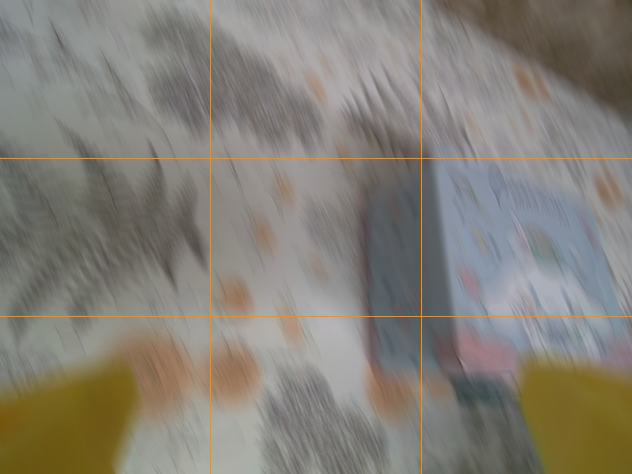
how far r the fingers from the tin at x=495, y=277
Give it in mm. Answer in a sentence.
From the fingertips, the distance to the tin at x=495, y=277 comes to 153 mm.
